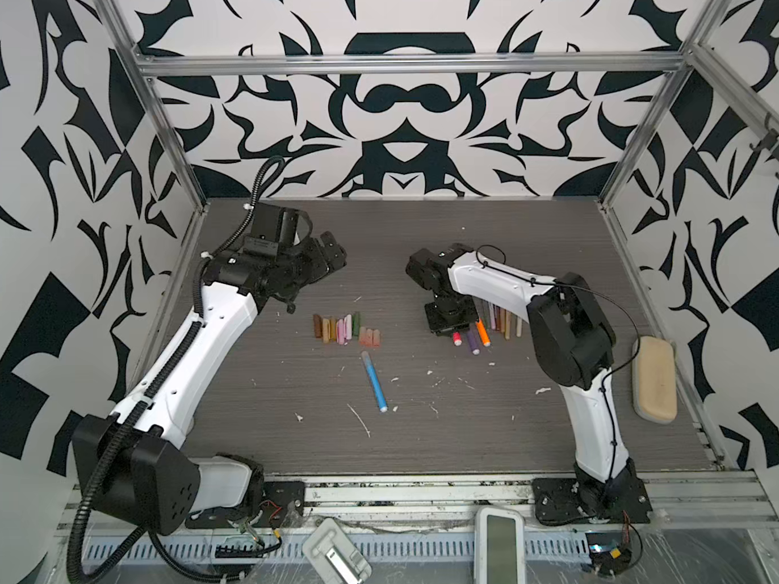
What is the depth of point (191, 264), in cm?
111.9
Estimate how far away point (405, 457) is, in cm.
80.6
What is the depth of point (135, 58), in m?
0.921
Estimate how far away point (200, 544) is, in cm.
71.5
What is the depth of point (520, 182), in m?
1.235
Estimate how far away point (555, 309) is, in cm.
55.4
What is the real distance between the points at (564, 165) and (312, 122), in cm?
69.4
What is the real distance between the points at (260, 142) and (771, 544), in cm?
130.8
